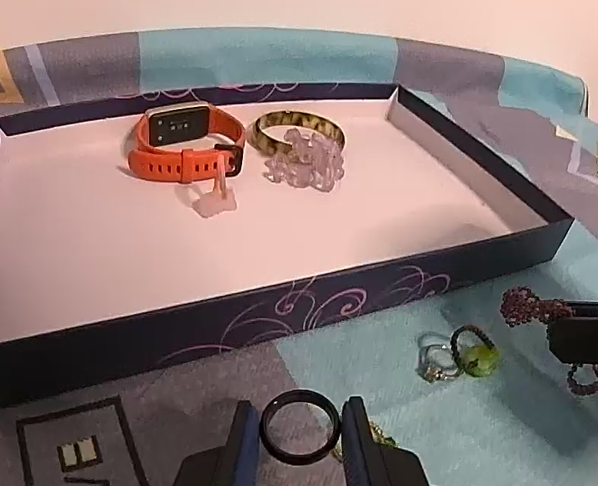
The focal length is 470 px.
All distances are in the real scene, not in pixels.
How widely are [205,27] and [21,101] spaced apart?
0.553 feet

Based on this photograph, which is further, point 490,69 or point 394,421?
point 490,69

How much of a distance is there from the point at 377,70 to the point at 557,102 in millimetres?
319

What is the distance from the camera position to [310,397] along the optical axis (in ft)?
0.422

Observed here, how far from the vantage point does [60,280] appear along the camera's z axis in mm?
186

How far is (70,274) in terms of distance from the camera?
189 millimetres

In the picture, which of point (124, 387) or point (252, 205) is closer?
point (124, 387)

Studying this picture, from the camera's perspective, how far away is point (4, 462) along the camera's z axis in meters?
0.120

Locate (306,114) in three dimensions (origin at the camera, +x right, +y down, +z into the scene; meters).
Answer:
(0.005, -0.093, 0.332)

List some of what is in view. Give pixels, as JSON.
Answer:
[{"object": "black ring", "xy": [300, 427]}, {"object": "green-stone ring", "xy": [477, 351]}, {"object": "clear bead bracelet", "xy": [305, 171]}, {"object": "tortoiseshell bangle", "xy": [293, 128]}, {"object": "silver ring", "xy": [432, 357]}, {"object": "pale pink ring", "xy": [211, 201]}]

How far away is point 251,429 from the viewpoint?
106 mm

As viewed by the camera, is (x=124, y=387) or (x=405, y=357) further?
(x=405, y=357)

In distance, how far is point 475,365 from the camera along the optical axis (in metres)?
0.180

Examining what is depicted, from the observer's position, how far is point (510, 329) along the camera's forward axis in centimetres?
20.7

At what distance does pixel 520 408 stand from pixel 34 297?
0.208 m

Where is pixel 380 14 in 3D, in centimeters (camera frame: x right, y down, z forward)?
(8.2, -23.6, 44.2)

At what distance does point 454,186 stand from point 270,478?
23.4cm

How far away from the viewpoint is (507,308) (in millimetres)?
181
